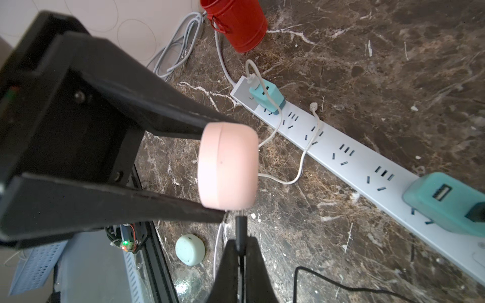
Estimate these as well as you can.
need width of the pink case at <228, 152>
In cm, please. About 2.6 cm
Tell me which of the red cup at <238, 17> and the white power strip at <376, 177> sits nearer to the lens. The white power strip
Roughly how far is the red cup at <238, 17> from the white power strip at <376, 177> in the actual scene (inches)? About 13.1 in
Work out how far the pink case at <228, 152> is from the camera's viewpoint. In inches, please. About 2.8 in
